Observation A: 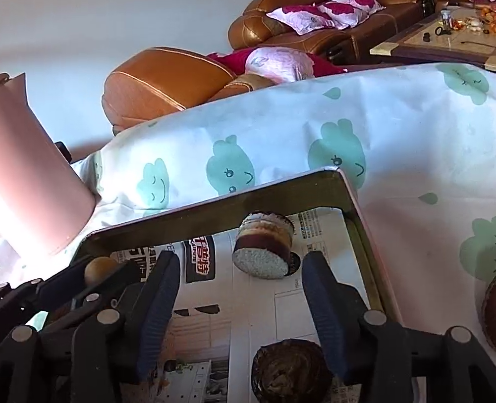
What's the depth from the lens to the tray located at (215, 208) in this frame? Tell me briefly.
The camera is 20.5 centimetres from the tray located at (215, 208).
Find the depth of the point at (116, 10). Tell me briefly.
About 180.6 centimetres from the camera.
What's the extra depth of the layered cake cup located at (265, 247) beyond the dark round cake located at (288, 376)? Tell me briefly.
by 5.6 centimetres
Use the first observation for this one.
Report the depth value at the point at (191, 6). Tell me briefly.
I'd say 209.8 centimetres.
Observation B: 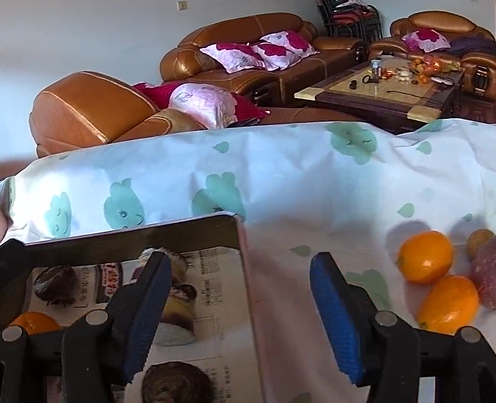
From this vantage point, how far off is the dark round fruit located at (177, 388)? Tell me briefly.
Somewhere near 12.7 centimetres.
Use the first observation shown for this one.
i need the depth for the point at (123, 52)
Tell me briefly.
197.1 centimetres from the camera.
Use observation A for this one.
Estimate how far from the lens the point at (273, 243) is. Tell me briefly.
Close to 17.4 centimetres.
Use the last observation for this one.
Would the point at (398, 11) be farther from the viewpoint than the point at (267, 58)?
yes
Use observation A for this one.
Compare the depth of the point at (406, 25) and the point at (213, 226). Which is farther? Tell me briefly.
The point at (406, 25) is the farther one.
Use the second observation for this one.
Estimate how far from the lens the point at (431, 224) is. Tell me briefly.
I'd say 20.8 centimetres.
